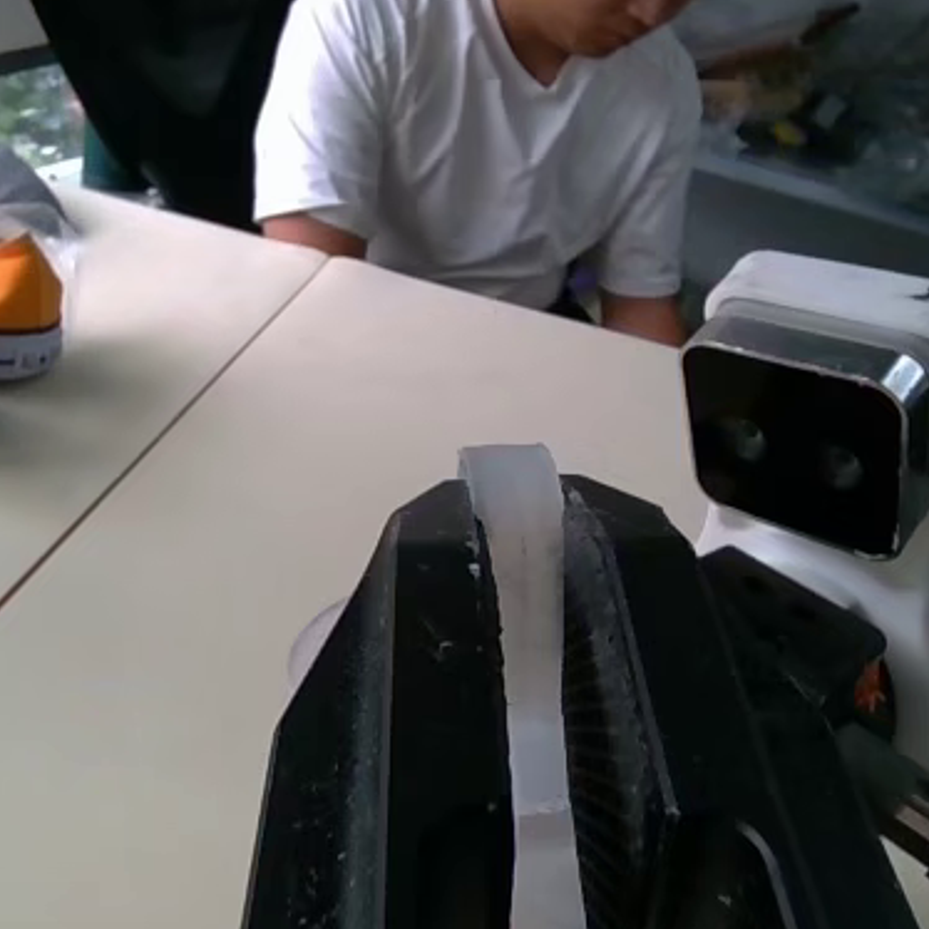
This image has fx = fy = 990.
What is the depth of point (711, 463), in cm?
18.4
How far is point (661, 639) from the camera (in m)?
0.069
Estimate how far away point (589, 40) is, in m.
0.889
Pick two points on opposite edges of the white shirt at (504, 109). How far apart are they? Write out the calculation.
Real size: about 44.5 cm
Endpoints: (279, 49), (691, 159)
Size in pixels = sqrt((691 - 279)^2 + (159 - 49)^2) = 426 px
